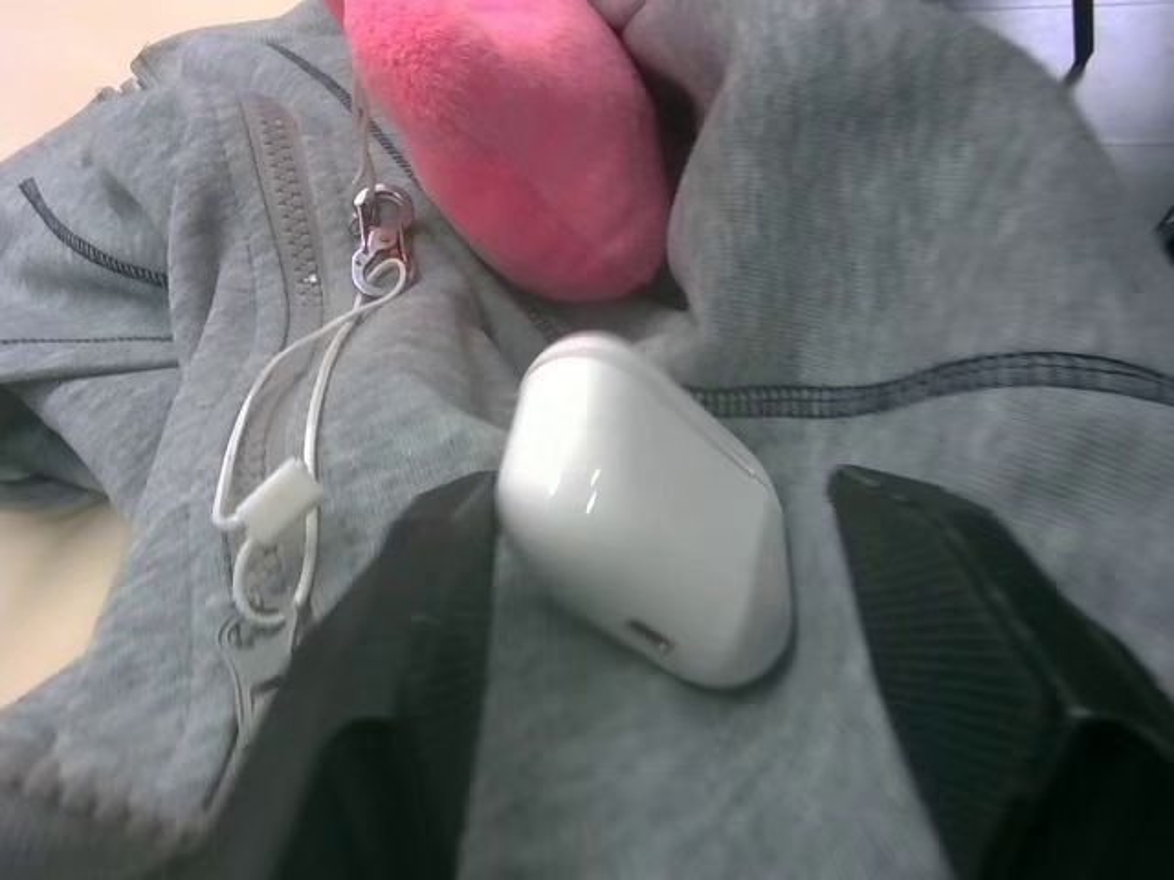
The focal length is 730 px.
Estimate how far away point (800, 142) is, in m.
0.106
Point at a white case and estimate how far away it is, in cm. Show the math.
Location: (644, 506)
Opposite edges: (518, 404), (787, 645)
Span in the image = sqrt((787 - 518)**2 + (645 - 404)**2) = 361 px
Actual span ~ 5.1 cm
Depth = focal length * actual span / span in the image = 730 * 5.1 / 361 = 10.3 cm
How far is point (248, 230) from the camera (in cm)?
14.7
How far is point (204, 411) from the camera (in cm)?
12.3
